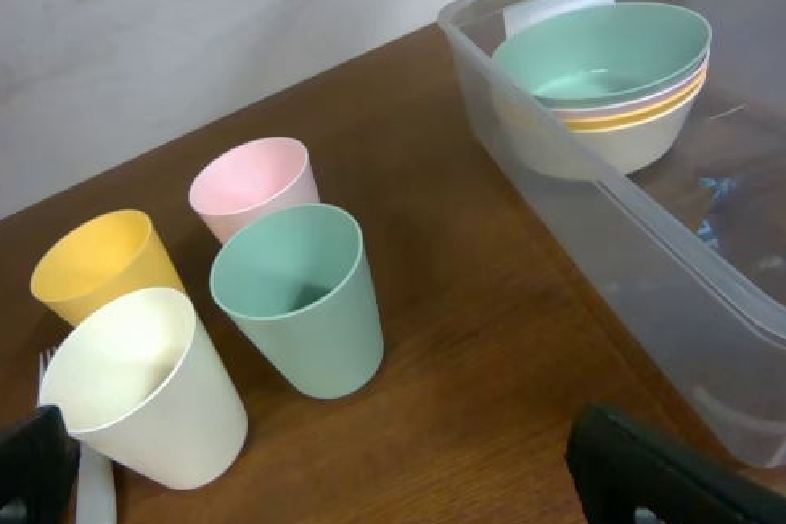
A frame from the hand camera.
Prompt: You're trying to reach the container at (740, 323). Move left or right?
Response: Right, judging by the image.

Prompt: How far should I advance the hand so its fingertips are level with the container at (740, 323)?
Response: Still 6 cm.

